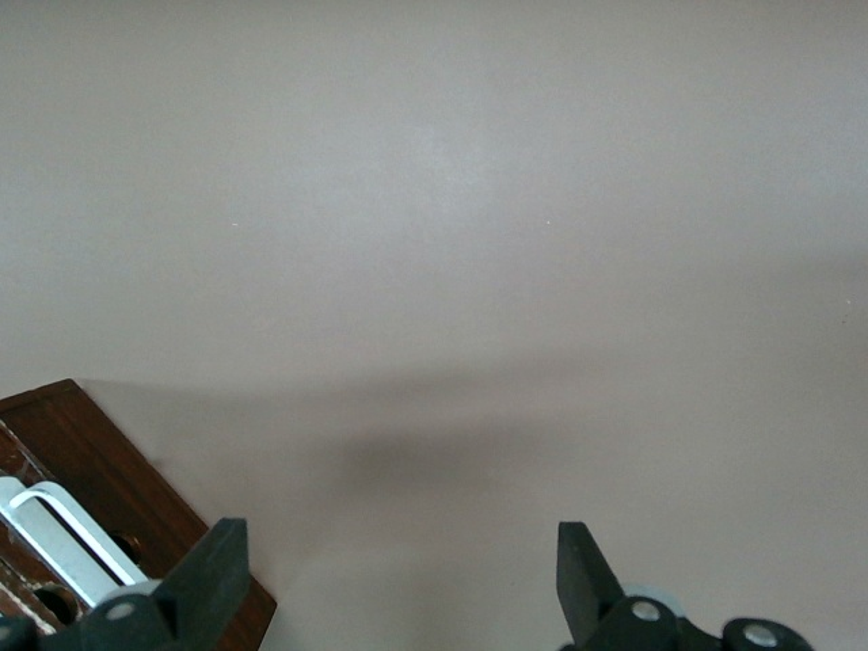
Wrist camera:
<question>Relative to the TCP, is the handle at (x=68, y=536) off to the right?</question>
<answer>no</answer>
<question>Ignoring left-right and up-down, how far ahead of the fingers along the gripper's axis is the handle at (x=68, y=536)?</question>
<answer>10.0 in</answer>
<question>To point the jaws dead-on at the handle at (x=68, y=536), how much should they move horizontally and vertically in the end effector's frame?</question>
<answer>left by 11.7 in, down by 6.4 in</answer>
